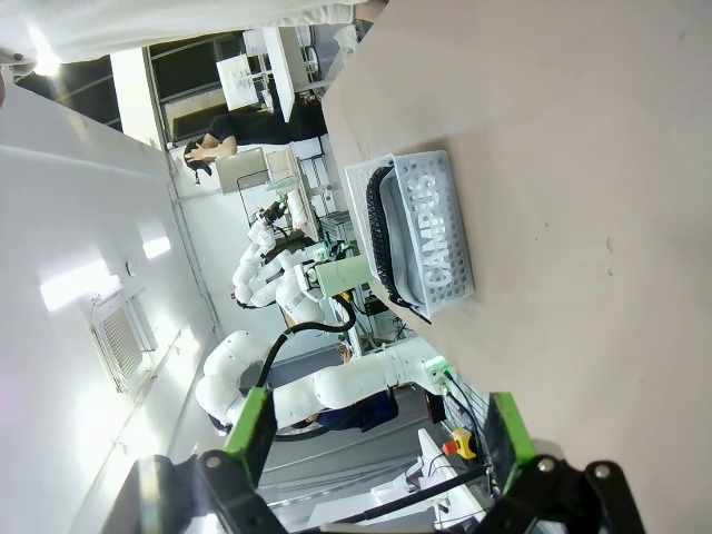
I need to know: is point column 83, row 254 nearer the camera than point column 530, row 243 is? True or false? false
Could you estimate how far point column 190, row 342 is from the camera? Point column 190, row 342 sits about 13.9 ft away.
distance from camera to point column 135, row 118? 15.6 ft from the camera.
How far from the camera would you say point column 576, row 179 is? The camera is 0.9 ft from point column 576, row 179.
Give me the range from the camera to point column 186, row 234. The depth is 17.0 ft.
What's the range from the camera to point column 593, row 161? 0.8 ft.
